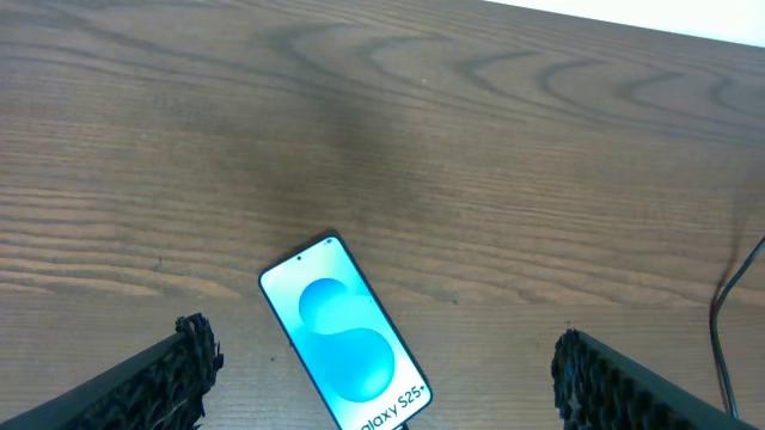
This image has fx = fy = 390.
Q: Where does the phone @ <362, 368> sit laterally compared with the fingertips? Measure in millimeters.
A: 17 mm left
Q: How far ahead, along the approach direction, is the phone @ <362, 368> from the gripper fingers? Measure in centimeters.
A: Roughly 15.0 cm
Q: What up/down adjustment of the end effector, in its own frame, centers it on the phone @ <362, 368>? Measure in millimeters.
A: 170 mm down
